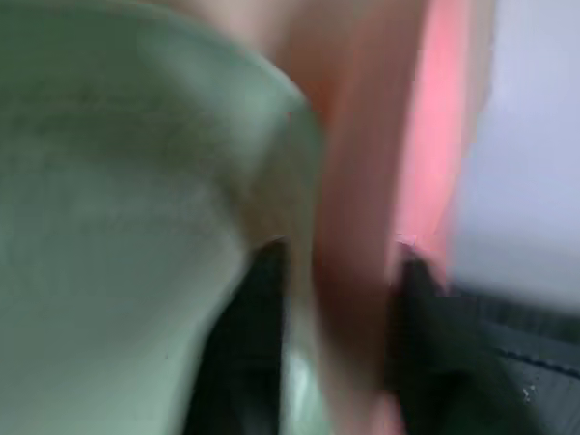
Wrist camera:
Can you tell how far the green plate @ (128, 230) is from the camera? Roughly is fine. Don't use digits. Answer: one hundred eighteen millimetres
